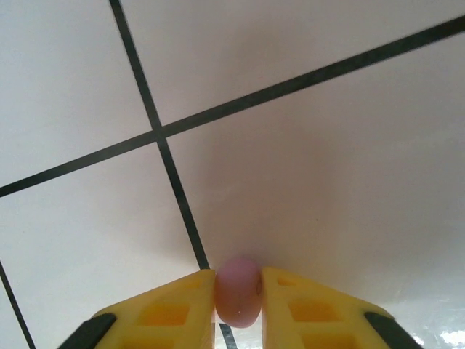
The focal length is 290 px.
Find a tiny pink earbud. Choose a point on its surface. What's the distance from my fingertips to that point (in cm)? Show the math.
Where the fingertips would meet: pixel (238, 283), depth ≈ 9.3 cm
Tiny pink earbud: pixel (239, 293), depth ≈ 8.6 cm
Forward = object depth − fingertip depth = 8.6 − 9.3 = -0.7 cm
Right of the fingertips ≈ 0.0 cm
Down from the fingertips ≈ 0.0 cm
Straight-line distance = √(forward² + right² + down²) = √((-0.7)² + 0.0² + 0.0²) = 0.7 cm
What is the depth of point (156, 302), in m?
0.070
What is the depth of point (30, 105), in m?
0.110
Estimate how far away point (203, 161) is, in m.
0.095
